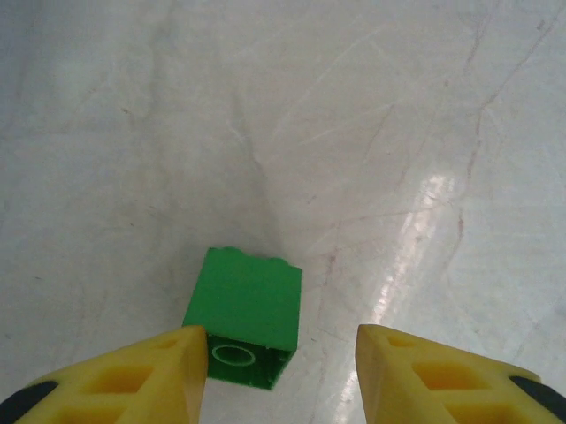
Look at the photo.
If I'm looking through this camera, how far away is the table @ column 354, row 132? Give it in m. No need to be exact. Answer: 0.13
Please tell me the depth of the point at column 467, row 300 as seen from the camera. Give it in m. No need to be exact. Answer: 0.14
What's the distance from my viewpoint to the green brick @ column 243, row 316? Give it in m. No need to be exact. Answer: 0.10
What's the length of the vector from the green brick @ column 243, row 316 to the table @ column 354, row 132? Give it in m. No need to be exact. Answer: 0.08
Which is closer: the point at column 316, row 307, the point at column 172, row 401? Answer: point at column 172, row 401
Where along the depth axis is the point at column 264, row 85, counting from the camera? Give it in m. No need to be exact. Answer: 0.12
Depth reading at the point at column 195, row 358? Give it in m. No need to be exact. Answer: 0.08
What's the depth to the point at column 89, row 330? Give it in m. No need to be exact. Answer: 0.12
